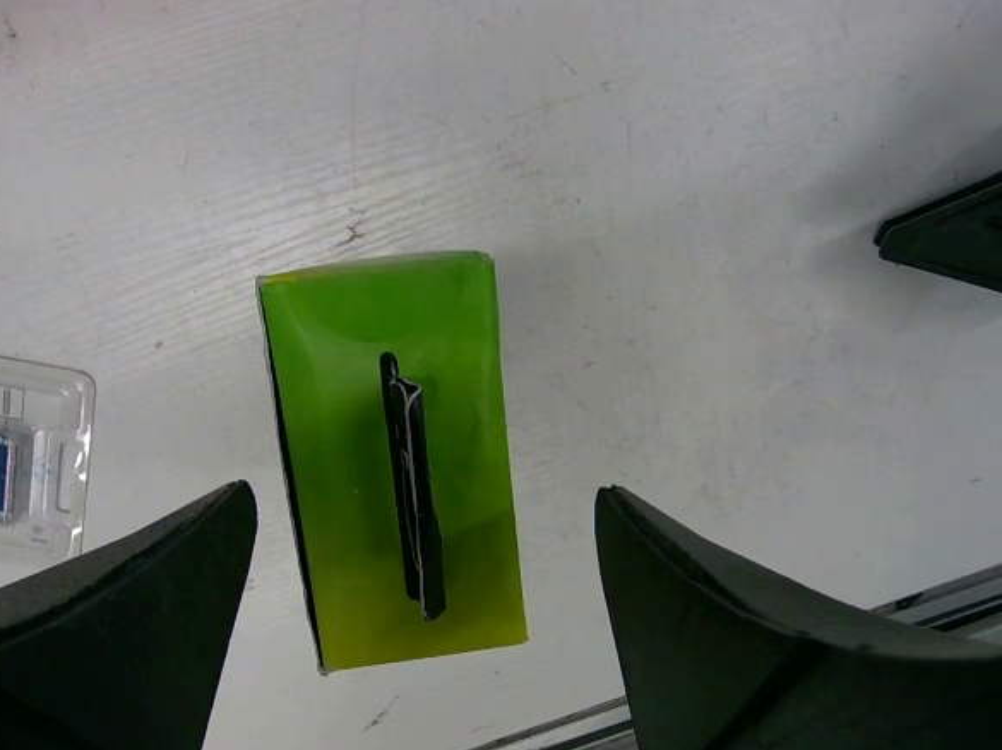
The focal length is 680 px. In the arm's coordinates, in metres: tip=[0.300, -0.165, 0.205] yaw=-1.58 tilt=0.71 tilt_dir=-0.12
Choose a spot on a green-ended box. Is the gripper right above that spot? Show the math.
Green-ended box: pixel (425, 309)
Where the gripper would land: (427, 493)
Error right in the picture ≈ 0.000 m
Error up in the picture ≈ 0.041 m
Picture right, in the arm's axes = (cos(yaw), sin(yaw)) = (cos(-1.58), sin(-1.58)) = (-0.009, -1.000)
Picture up, in the arm's axes = (-sin(yaw), cos(yaw)) = (1.000, -0.009)
Move = error right × picture right + error up × picture up = 0.000 × (-0.009, -1.000) + 0.041 × (1.000, -0.009) = (0.041, 0.000) m
Target = tip + move = (0.300, -0.165) + (0.041, 0.000) = (0.341, -0.165) m
Distance to move = √(0.041² + 0.000²) = 0.041 m
Lined up (within 0.02 m)? 0.041 ≥ 0.02, so no
